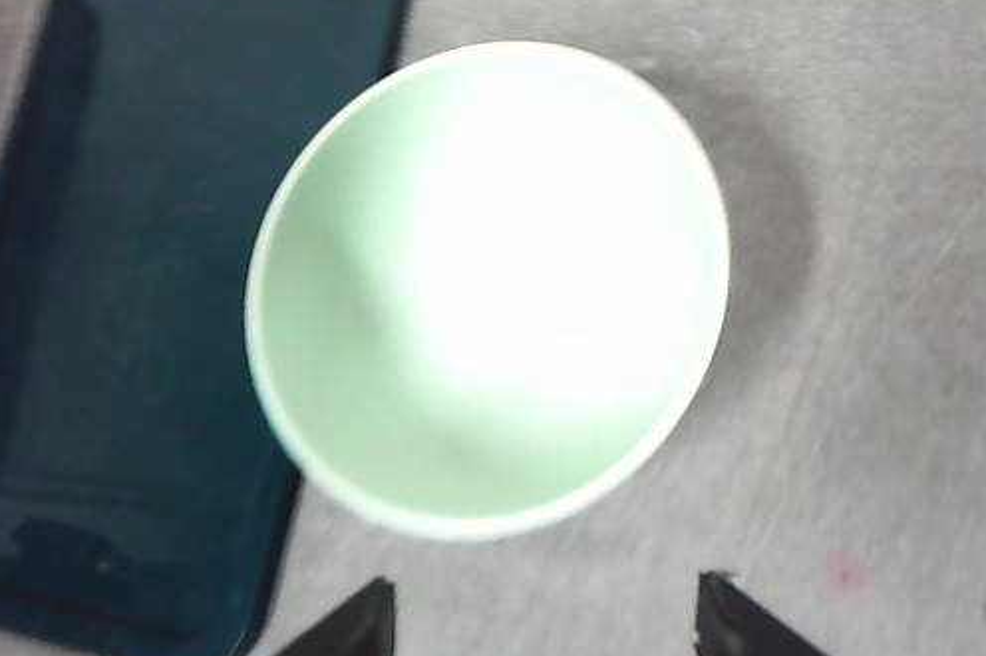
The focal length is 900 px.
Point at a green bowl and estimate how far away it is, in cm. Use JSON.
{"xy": [488, 281], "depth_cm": 30.6}
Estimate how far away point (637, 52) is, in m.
0.305
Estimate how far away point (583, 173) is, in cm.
28.7
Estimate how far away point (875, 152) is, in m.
0.276
